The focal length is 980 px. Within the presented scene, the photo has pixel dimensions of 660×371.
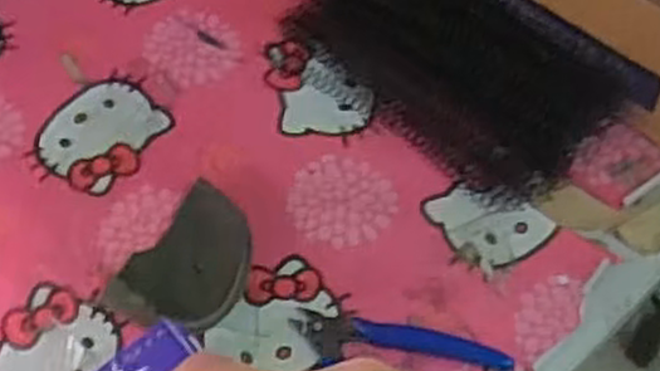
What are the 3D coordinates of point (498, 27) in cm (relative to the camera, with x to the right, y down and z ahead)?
(10.6, -10.0, 60.7)

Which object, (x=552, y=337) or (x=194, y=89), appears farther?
(x=194, y=89)

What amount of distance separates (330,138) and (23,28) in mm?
232

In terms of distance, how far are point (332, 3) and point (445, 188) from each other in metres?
0.157

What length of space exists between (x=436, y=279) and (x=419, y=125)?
11.0 cm

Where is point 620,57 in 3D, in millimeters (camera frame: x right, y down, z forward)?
(173, -76, 570)

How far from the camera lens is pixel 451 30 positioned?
624 millimetres

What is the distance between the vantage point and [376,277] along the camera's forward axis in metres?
0.573

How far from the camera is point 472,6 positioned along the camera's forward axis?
618mm

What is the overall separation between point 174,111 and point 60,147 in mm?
75

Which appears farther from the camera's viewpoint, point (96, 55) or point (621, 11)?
point (96, 55)

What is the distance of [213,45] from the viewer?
2.189 ft

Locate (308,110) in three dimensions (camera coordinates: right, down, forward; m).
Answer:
(-0.014, -0.049, 0.639)

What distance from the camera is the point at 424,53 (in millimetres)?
632

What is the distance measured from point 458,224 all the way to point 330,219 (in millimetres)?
78

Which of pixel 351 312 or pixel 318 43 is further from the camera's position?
pixel 318 43

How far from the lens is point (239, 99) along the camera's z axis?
0.643m

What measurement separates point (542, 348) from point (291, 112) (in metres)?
0.222

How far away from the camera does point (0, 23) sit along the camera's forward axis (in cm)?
68.8

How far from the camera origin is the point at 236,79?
0.652m

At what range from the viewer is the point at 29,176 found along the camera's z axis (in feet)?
2.063
